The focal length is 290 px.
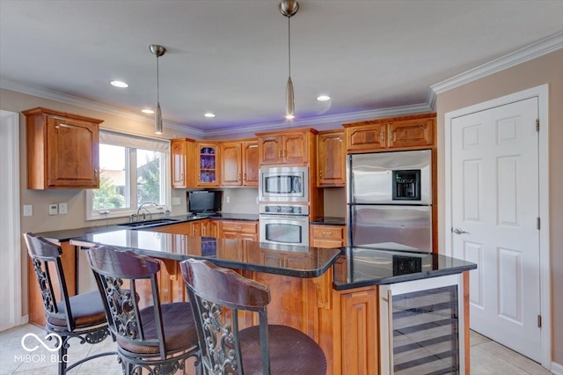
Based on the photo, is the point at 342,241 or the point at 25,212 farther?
the point at 342,241

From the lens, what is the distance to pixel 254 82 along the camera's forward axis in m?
3.05

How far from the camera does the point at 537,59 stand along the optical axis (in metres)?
2.32

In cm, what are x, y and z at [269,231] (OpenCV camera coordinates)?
(-18, 66, 437)

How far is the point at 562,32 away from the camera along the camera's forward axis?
6.87 feet

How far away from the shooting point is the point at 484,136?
2725 mm

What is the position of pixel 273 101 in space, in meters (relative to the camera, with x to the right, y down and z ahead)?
(-0.11, -1.09, 3.73)

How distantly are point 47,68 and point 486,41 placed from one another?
12.1 ft

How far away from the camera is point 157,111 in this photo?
7.34 ft

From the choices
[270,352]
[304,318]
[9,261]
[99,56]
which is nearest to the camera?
[270,352]

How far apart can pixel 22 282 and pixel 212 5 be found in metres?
3.31

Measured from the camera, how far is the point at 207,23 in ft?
6.36

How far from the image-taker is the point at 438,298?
160cm

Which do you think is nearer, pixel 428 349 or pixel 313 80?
pixel 428 349

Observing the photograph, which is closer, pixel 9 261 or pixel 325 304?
pixel 325 304

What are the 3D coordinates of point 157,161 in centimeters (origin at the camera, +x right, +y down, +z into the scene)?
(-198, -42, 471)

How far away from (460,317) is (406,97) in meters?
2.72

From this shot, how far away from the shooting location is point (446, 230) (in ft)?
10.2

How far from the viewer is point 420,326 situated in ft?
5.19

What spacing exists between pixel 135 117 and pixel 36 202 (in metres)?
1.67

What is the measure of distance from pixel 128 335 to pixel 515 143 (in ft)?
10.1

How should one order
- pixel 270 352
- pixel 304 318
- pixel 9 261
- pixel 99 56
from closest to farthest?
1. pixel 270 352
2. pixel 304 318
3. pixel 99 56
4. pixel 9 261

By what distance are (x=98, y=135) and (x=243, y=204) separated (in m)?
2.55
